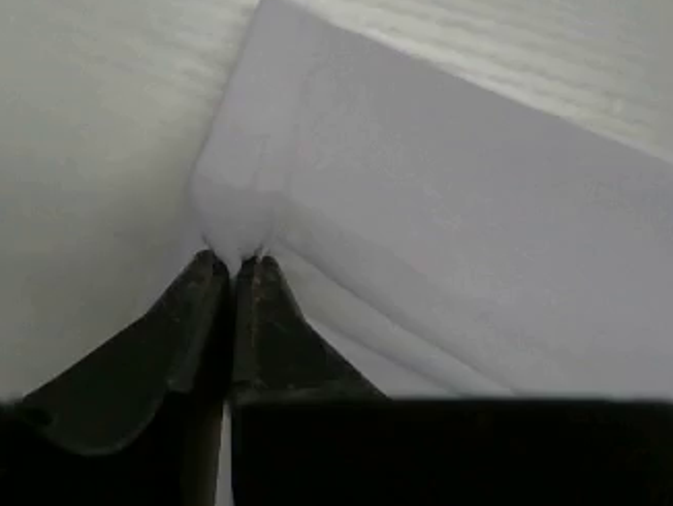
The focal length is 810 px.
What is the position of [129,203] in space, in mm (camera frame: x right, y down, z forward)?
(-54, -13, 208)

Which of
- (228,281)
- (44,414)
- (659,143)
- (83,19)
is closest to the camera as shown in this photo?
(44,414)

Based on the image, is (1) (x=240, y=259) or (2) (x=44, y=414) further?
(1) (x=240, y=259)

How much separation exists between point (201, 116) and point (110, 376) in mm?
131

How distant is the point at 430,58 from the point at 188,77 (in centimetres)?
6.4

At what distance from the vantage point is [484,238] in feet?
0.717

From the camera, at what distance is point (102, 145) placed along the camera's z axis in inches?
8.12

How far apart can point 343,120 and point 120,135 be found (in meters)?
0.058

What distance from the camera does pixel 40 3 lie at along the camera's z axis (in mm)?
201

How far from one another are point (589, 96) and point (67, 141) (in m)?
0.139

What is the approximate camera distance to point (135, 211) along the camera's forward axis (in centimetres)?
20.9

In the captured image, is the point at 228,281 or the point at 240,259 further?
the point at 240,259

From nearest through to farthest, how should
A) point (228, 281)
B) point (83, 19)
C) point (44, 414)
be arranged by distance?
1. point (44, 414)
2. point (228, 281)
3. point (83, 19)

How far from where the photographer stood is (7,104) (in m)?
0.202

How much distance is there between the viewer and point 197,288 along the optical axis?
0.397ft

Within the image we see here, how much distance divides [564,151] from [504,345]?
0.054 m

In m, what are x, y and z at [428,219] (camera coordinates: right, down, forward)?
(0.024, -0.009, 0.216)

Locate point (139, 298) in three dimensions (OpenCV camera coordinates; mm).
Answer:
(-52, 12, 211)

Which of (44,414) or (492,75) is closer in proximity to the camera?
(44,414)

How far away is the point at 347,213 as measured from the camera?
0.699ft

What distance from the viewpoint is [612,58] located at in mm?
219

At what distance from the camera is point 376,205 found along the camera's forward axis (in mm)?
214
